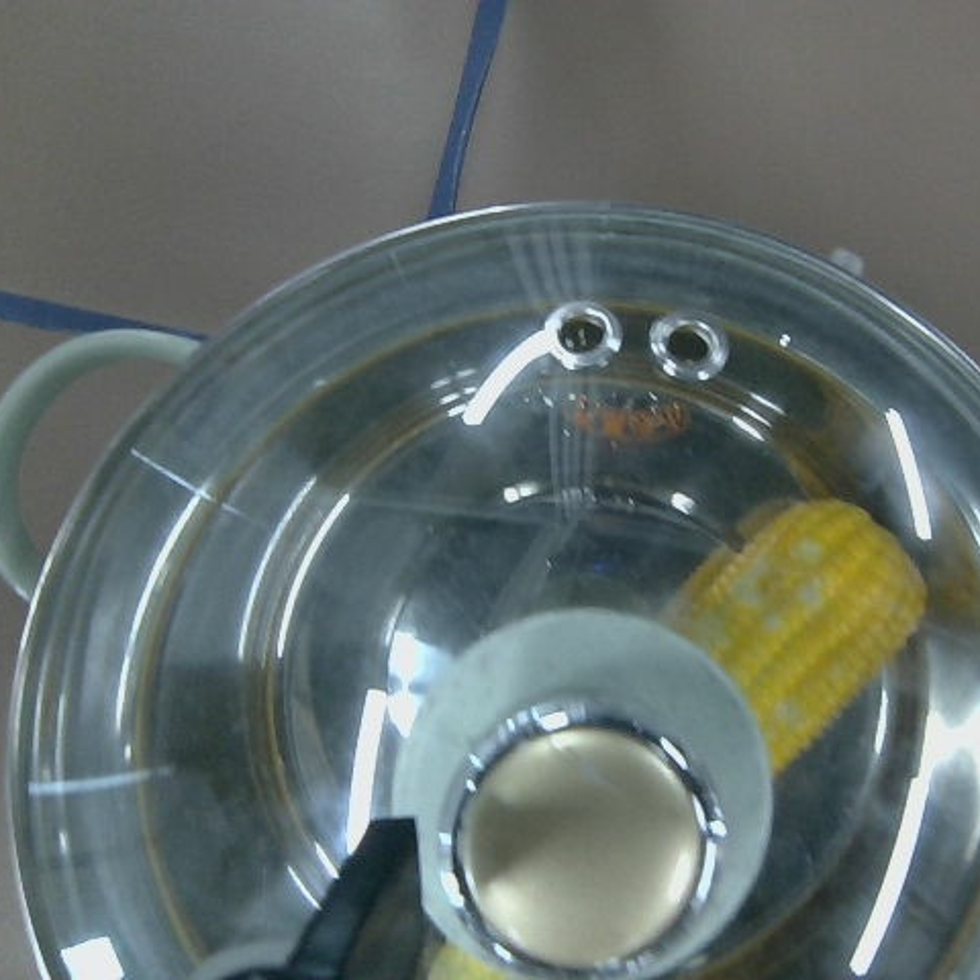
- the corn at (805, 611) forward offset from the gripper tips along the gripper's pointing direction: 9 cm
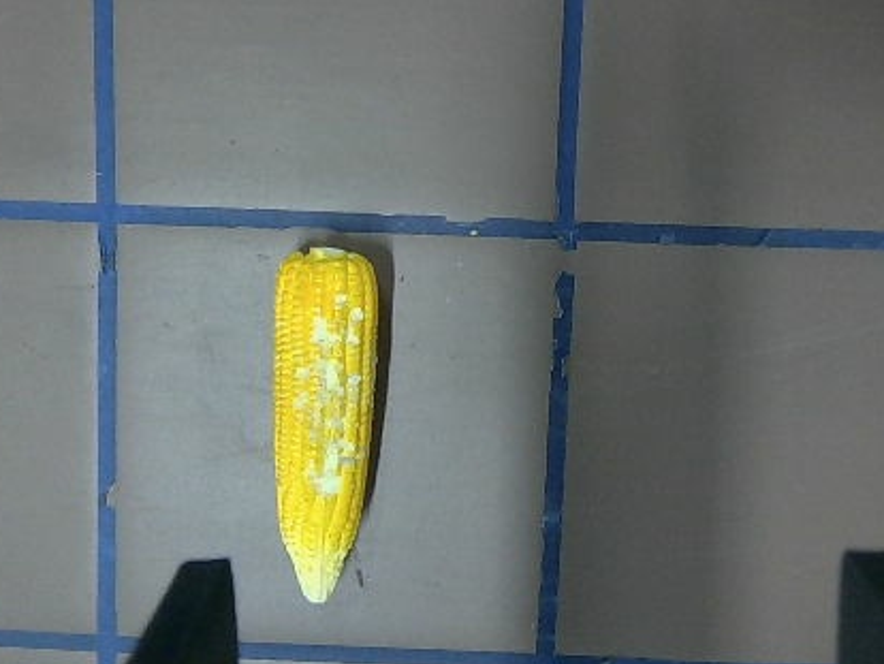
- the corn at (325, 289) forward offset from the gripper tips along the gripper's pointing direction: 32 cm
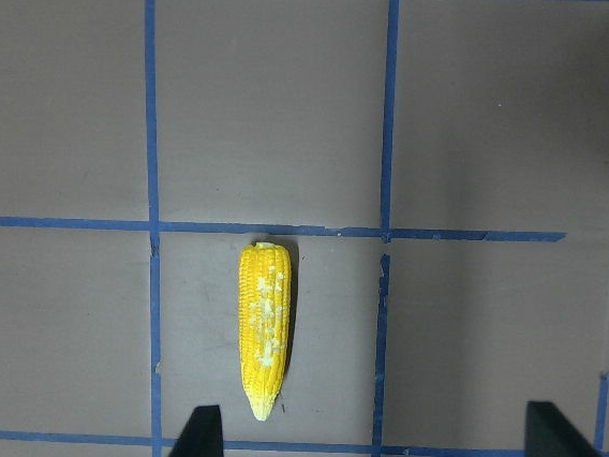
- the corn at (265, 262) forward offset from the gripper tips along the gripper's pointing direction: 32 cm
